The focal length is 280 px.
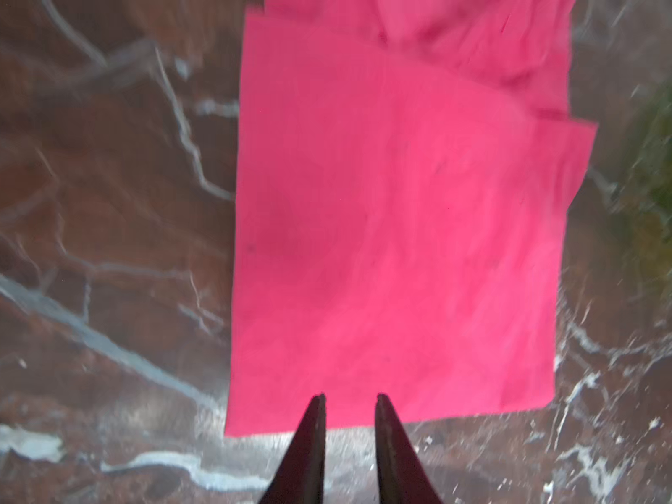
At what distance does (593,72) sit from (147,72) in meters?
0.319

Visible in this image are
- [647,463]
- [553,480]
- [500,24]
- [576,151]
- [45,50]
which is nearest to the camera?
[45,50]

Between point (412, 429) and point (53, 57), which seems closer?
point (53, 57)

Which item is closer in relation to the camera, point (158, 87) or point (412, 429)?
point (158, 87)

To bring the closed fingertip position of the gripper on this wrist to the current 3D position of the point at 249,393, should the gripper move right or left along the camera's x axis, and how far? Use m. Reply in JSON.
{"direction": "left", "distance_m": 0.049}

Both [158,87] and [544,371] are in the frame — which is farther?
[544,371]

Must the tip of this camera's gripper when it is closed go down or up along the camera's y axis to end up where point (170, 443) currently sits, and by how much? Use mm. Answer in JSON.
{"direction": "down", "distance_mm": 47}

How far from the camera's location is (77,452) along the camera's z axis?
0.148m

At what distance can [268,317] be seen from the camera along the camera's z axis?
0.494ft

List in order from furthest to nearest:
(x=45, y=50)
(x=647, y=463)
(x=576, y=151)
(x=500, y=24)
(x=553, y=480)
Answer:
(x=647, y=463)
(x=553, y=480)
(x=576, y=151)
(x=500, y=24)
(x=45, y=50)

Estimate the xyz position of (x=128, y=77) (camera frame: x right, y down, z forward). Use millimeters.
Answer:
(-103, -81, 145)

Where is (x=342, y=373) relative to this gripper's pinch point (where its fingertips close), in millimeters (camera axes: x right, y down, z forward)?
(0, 15, 68)

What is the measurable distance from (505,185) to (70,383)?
0.891ft

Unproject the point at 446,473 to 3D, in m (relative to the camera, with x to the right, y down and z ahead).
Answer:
(0.081, 0.152, 0.204)

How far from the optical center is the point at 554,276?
211 mm

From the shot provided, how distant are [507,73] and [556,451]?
28.4cm

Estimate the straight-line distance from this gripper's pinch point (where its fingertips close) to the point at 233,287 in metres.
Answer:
0.085

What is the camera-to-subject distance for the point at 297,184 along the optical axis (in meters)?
0.153

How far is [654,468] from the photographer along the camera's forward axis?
267 mm

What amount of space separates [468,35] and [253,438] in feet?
0.855

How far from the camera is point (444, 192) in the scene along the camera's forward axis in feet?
0.570

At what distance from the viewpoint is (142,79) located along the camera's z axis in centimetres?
14.6

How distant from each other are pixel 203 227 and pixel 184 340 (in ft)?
0.191

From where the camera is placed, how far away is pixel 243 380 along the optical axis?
150 millimetres

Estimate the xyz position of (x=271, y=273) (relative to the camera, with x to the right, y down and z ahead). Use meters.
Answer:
(-0.033, 0.010, 0.150)

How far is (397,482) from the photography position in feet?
0.196

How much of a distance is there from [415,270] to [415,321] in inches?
1.16
